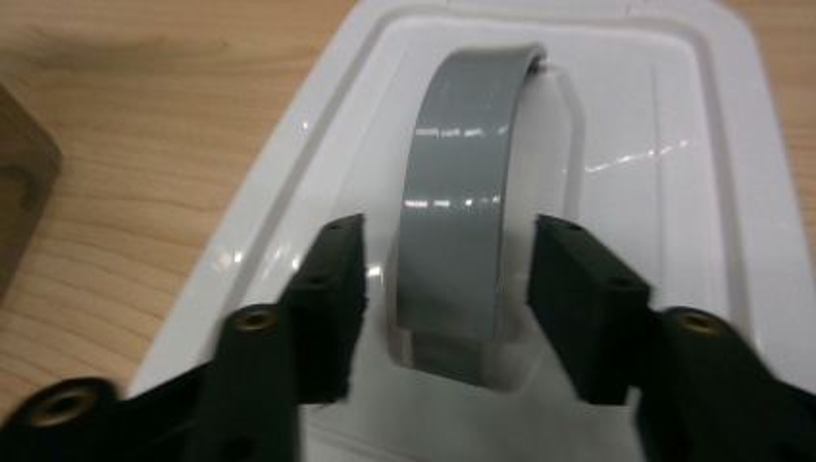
How wide must the gripper open to fit around the handle at x=462, y=222? -> 0.024 m
Let me know the depth of the handle at x=462, y=222. -> 0.097 m
In the real world, how long is the handle at x=462, y=222? -> 0.092 m
